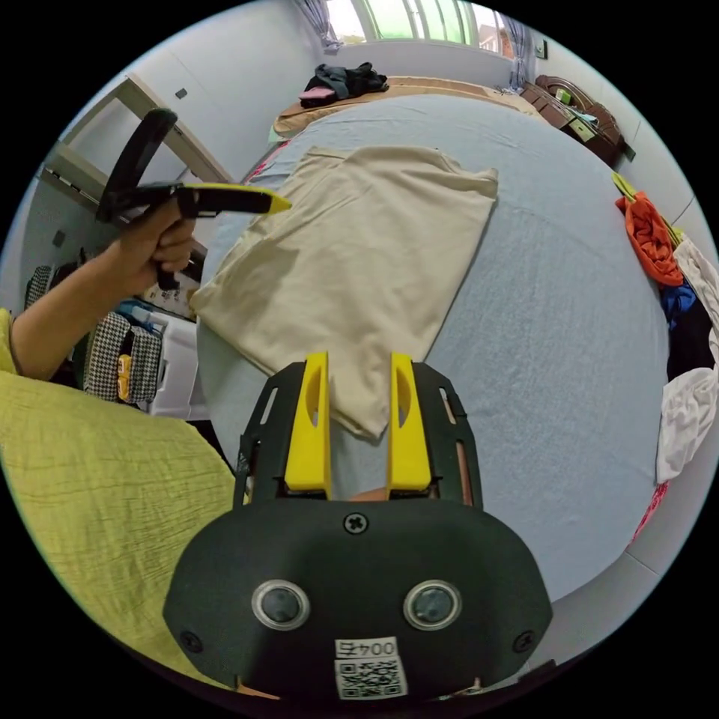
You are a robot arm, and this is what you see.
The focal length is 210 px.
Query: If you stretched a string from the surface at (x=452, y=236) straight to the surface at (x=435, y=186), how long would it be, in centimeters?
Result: 14.4 centimeters
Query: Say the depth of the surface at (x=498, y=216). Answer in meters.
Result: 0.306 meters
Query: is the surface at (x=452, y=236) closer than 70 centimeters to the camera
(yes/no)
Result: yes
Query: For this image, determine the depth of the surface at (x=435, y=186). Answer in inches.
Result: 12.5 inches
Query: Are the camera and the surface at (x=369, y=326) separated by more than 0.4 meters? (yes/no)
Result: no
